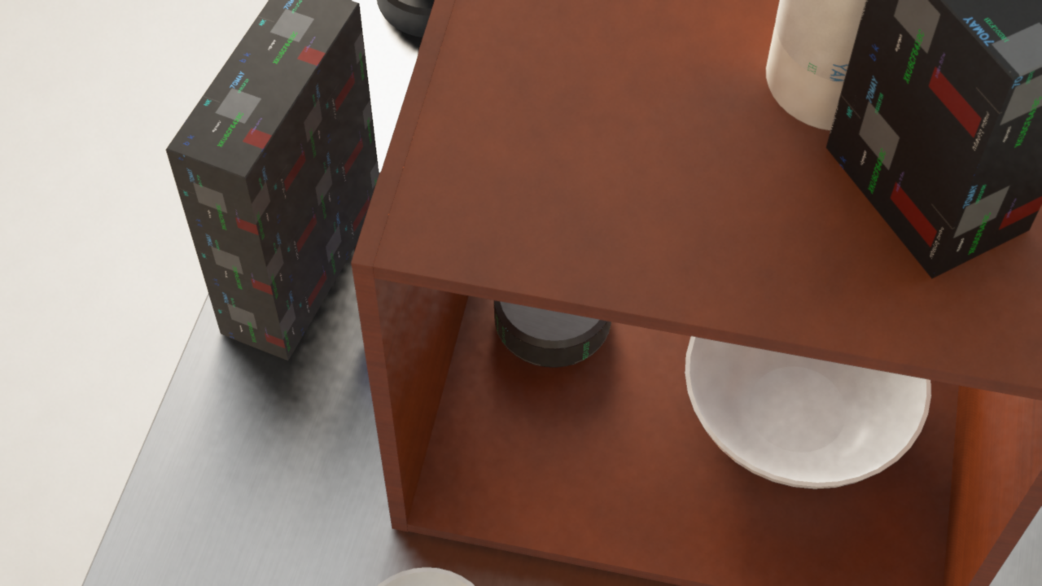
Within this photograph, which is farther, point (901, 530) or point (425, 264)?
point (901, 530)

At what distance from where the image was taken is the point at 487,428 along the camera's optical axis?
113.5 cm

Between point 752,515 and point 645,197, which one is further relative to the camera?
point 752,515

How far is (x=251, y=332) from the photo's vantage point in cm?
116.2

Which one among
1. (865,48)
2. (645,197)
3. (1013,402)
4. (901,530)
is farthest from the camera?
(901,530)

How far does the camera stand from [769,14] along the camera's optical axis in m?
0.916

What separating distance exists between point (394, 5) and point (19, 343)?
79.2 centimetres

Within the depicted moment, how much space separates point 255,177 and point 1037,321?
0.469 meters

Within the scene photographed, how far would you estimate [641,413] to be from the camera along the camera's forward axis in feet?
3.747

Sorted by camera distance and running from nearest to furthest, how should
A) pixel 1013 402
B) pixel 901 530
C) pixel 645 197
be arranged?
pixel 645 197, pixel 1013 402, pixel 901 530

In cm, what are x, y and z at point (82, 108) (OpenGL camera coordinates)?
(-55.5, 23.4, -205.9)

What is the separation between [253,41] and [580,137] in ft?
0.915

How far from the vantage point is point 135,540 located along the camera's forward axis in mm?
1101

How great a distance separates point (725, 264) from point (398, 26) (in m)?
0.584

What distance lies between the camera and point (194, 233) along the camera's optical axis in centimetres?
107.3

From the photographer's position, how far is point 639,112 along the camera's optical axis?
879 millimetres

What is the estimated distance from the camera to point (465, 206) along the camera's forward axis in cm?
84.5

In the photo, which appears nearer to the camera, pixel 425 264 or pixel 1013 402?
pixel 425 264

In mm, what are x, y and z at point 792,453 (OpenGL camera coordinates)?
(187, -111, -1121)

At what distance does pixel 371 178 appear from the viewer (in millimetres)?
1208

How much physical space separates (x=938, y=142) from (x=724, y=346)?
40.1cm

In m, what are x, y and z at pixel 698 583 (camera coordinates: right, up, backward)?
(0.118, -0.192, -1.076)

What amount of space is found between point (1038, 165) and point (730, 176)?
15.8 cm
